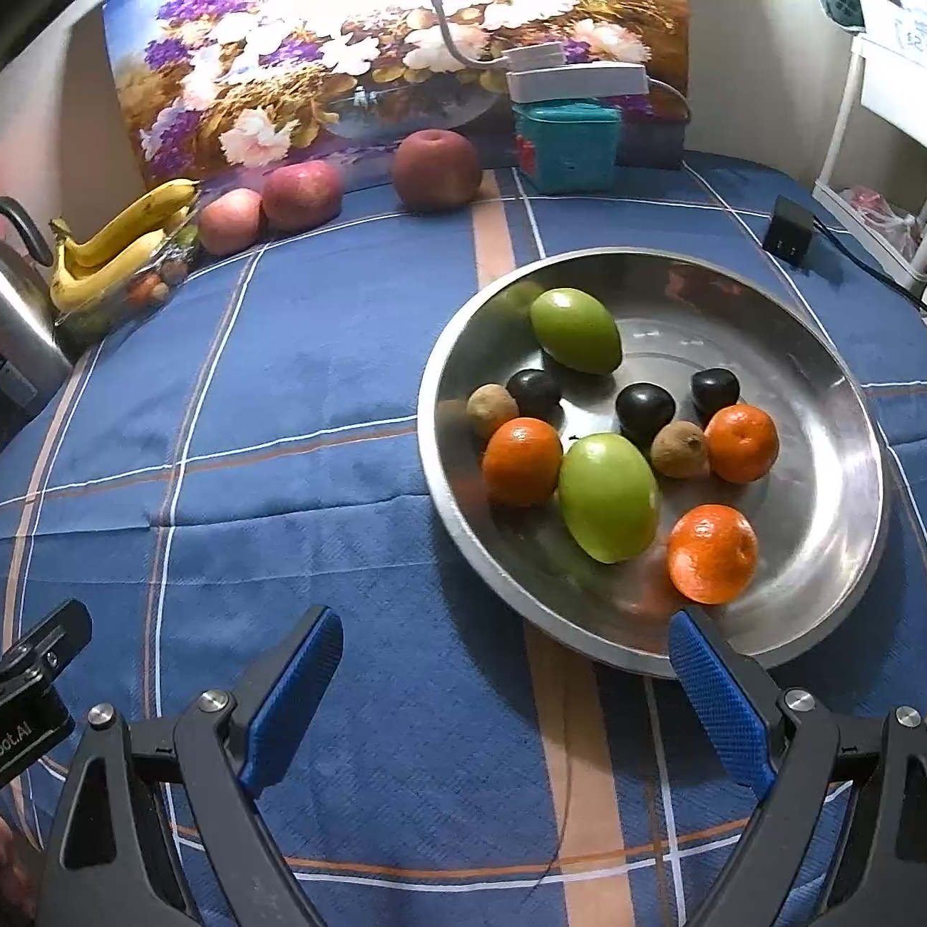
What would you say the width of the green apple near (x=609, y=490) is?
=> Measured across, the green apple near (x=609, y=490) comes to 1.5 in.
